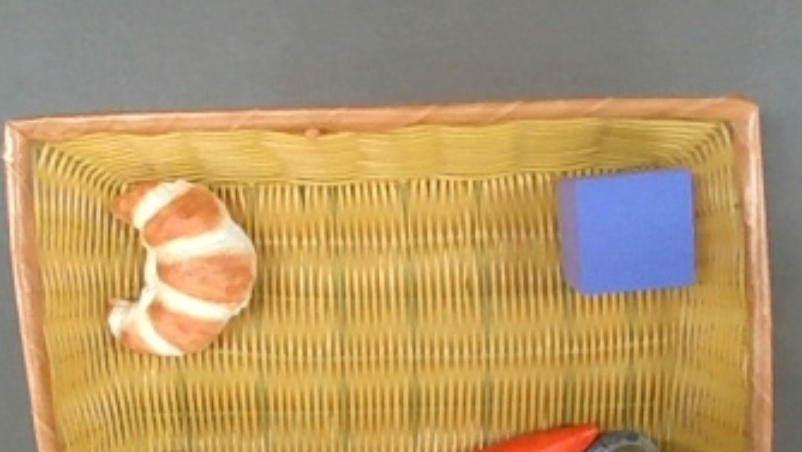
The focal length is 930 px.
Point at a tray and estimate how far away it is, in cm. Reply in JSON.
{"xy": [37, 364], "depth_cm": 49.8}
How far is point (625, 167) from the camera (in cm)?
53.1
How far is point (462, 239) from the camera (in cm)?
54.8
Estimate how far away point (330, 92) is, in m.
0.541
